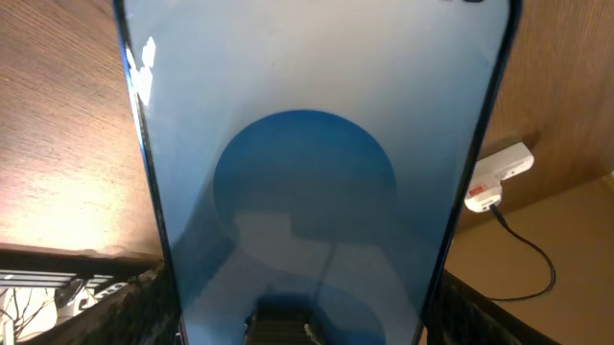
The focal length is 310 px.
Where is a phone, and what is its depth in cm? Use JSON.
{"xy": [312, 102], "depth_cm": 6.1}
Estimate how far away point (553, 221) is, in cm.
70.0
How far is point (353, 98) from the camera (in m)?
0.061
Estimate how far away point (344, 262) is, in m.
0.079
